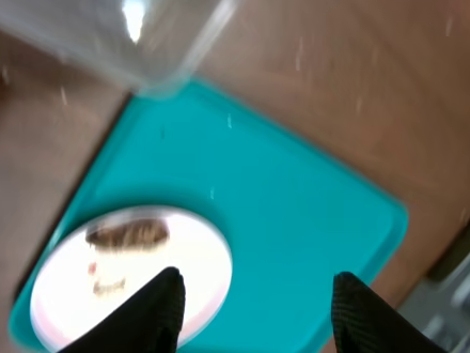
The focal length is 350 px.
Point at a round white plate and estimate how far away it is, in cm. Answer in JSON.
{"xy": [69, 309], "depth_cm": 33.2}
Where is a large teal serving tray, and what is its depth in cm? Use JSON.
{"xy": [196, 155], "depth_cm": 32.2}
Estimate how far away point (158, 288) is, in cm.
7.8
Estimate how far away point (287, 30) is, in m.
0.31
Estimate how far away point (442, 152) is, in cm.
47.1
